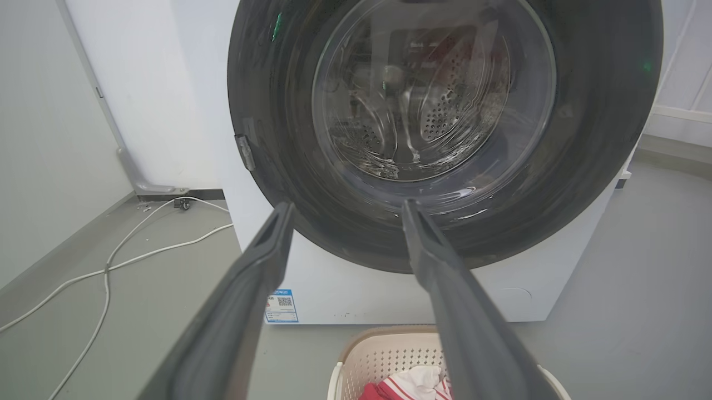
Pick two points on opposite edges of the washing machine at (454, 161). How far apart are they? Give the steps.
True size: about 53.9 cm
Edge pixels: (216, 161), (624, 161)
Size in pixels = 624 - 216 = 408 px
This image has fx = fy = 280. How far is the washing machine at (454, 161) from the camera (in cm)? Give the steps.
Distance from the camera = focal length * true size / size in pixels = 280 * 53.9 / 408 = 37.0 cm
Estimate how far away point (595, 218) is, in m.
0.433
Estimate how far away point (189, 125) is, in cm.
97.7
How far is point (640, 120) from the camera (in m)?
0.297
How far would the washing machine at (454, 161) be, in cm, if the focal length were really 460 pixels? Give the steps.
Distance from the camera = focal length * true size / size in pixels = 460 * 53.9 / 408 = 60.8 cm
